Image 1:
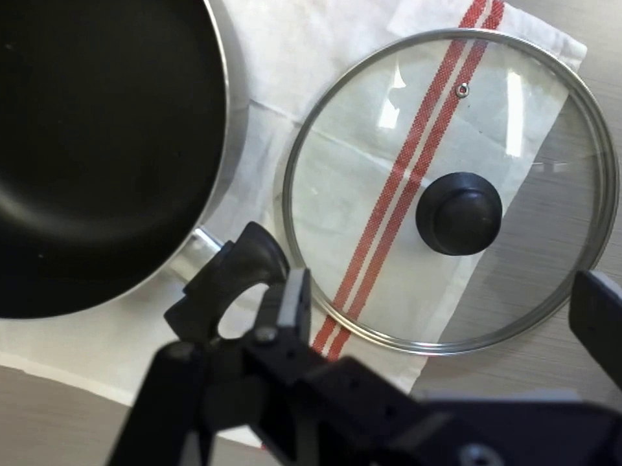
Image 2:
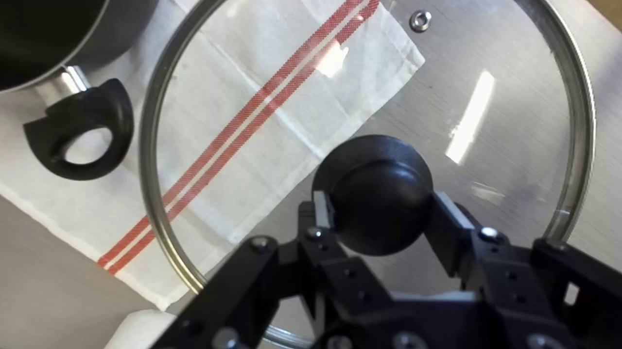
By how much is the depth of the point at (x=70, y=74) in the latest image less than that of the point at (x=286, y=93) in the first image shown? 10.0 centimeters
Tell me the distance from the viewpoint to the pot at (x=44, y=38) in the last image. 32.6 centimeters
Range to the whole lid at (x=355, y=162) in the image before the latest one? 35.3 centimeters
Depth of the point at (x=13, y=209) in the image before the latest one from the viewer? 37.3 centimeters
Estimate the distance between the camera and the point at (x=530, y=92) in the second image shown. 34.5 centimeters
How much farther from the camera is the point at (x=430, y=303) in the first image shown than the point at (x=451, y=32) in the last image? 5.1 centimeters
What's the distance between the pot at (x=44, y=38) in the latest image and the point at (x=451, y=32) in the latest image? 37.3 centimeters
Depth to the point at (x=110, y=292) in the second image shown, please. 41.5 centimeters
